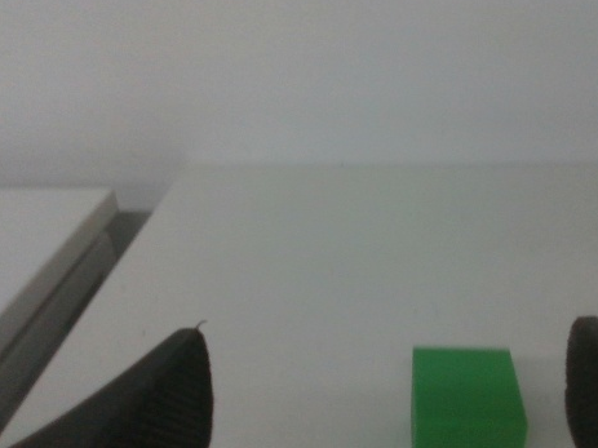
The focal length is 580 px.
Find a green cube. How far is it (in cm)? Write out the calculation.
Position in the image: (468, 409)
Edge pixels: (412, 397), (519, 397)
Size in the image = 519 − 412 = 107 px
Real size ≈ 5.2 cm
Distance from the camera = focal length × real size / size in the image = 580 × 5.2 / 107 = 28.2 cm
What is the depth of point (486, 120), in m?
0.63
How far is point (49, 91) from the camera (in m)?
0.61
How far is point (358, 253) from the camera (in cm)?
49.2
